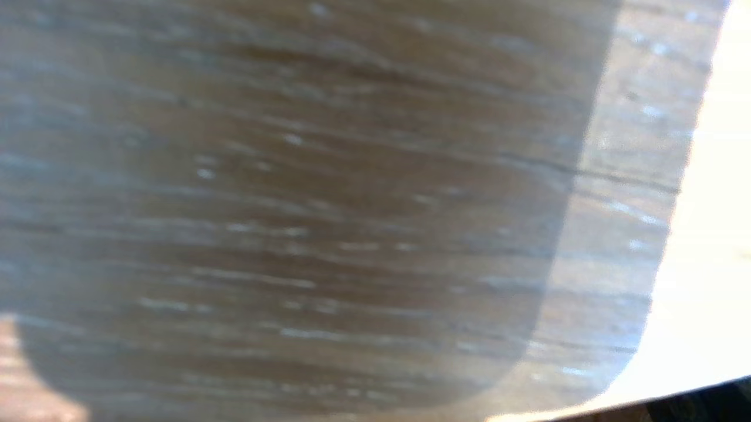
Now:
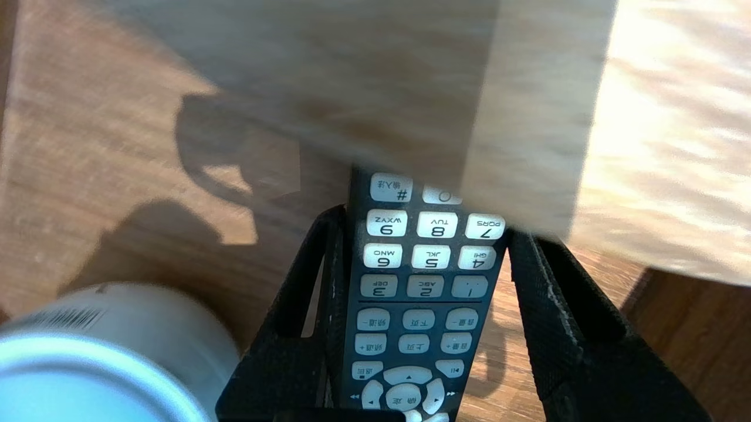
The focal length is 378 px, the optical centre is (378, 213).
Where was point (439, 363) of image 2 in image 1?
out of view
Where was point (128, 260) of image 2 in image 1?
out of view
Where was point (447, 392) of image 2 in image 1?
out of view
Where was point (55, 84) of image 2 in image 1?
out of view
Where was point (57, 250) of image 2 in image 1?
out of view
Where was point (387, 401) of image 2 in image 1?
out of view
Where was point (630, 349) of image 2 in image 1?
on the gripper
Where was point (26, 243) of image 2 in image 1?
out of view
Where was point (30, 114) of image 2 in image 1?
out of view
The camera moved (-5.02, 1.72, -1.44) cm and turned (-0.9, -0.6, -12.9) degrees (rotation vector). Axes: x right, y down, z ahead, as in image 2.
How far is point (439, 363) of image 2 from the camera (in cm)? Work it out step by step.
Match in image 1: out of view, so can't triangulate
Depth ≈ 10.2 cm
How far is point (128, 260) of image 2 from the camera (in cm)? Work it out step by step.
Match in image 1: out of view, so can't triangulate
Depth ≈ 14.1 cm
